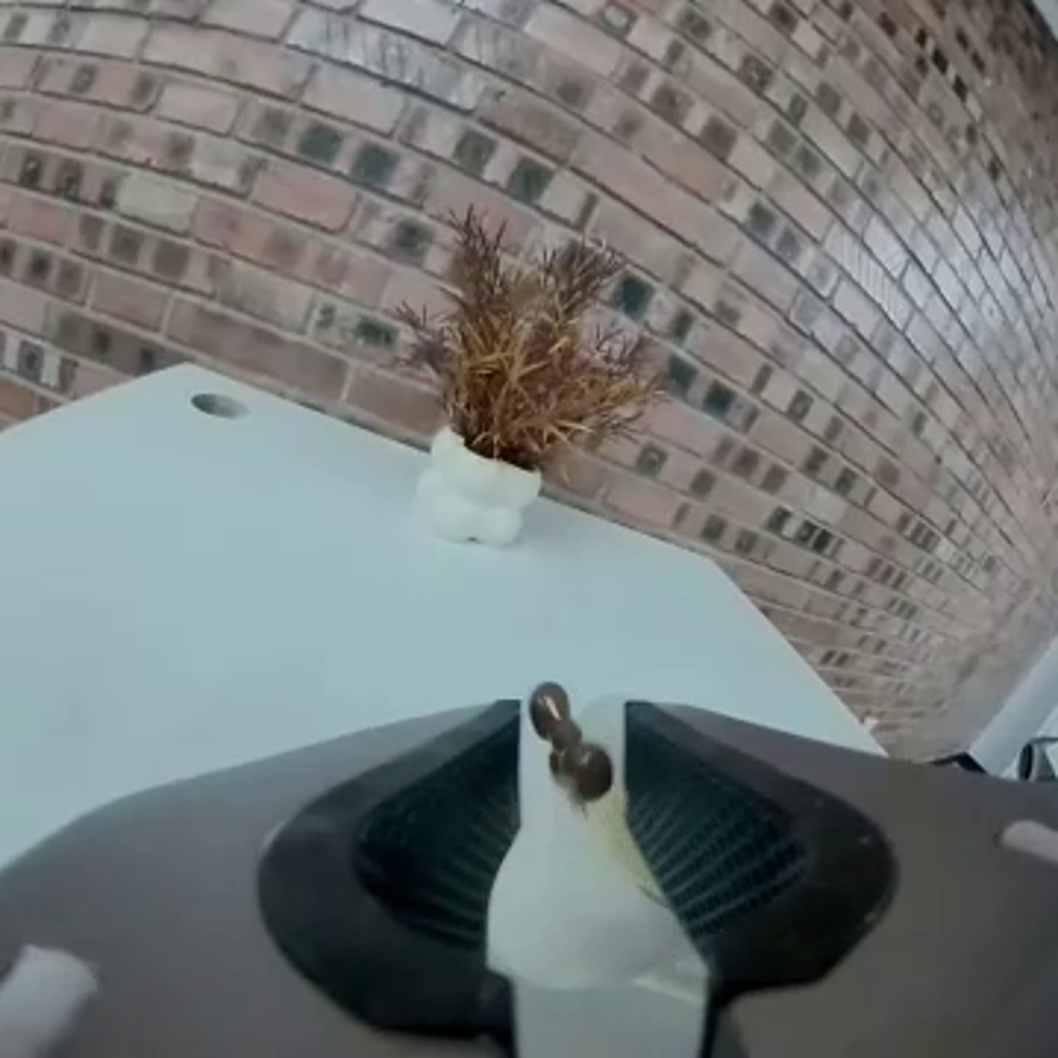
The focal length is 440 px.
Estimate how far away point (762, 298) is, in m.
0.557
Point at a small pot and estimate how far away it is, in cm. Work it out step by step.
Location: (471, 495)
Opposite edges: (424, 472), (521, 519)
Apparent span = sqrt((521 - 424)**2 + (519 - 472)**2) = 108 px
Real span ~ 9.4 cm
Depth = focal length * real span / apparent span = 440 * 9.4 / 108 = 38.3 cm
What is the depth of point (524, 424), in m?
0.335
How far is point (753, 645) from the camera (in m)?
0.478
